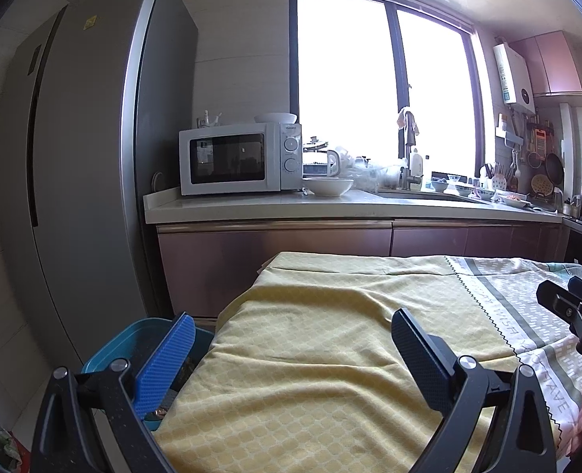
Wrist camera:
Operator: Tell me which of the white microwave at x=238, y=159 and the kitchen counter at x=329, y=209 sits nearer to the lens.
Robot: kitchen counter
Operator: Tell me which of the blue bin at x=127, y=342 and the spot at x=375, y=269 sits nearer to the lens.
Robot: blue bin at x=127, y=342
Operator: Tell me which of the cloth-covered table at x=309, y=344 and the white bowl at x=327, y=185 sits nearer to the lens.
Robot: cloth-covered table
